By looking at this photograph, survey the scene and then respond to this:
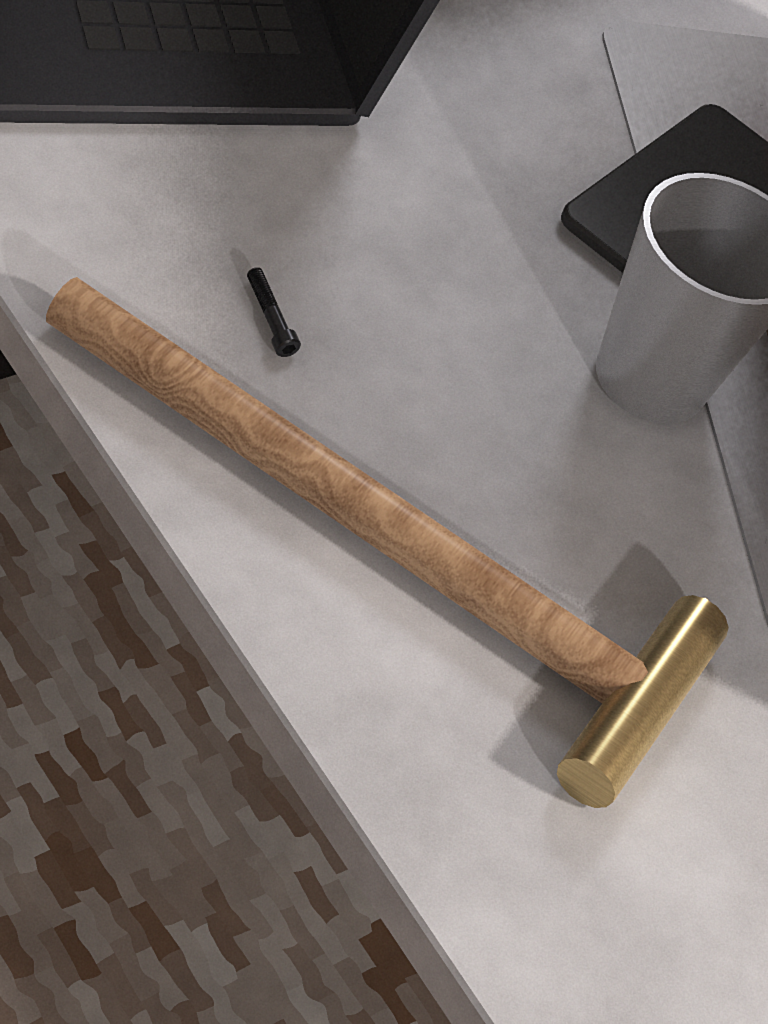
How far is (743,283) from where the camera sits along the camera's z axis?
3.409ft

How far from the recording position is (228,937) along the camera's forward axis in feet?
5.48

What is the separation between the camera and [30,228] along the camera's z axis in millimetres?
1022

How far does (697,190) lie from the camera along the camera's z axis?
101.6cm

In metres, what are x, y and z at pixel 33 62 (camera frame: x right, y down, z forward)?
(-0.172, -0.220, 1.073)

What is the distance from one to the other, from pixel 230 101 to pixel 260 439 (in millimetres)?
224

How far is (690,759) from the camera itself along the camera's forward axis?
3.073 ft

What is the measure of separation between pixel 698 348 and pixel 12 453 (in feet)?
3.32

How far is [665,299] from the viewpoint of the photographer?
0.98 meters

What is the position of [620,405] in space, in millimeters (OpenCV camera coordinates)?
(113, -51, 1048)

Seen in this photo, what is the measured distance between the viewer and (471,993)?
0.84m

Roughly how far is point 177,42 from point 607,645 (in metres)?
0.40

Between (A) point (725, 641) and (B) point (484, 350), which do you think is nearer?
(A) point (725, 641)

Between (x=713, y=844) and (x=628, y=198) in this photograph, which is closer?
(x=713, y=844)

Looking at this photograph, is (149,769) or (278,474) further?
(149,769)

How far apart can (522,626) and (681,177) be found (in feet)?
0.75

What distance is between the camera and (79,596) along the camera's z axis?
182.4cm
